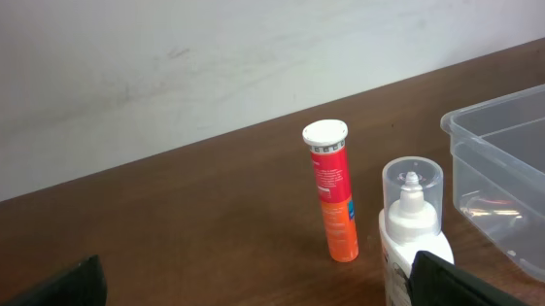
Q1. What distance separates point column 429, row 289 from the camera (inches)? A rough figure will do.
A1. About 3 in

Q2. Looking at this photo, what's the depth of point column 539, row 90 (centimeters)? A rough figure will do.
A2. About 28 cm

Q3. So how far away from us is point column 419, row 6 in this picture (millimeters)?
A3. About 600 mm

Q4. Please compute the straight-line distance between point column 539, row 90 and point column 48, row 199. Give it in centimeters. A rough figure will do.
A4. About 73 cm

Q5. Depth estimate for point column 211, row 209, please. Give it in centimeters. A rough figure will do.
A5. About 42 cm

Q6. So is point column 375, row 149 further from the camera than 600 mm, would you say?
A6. No

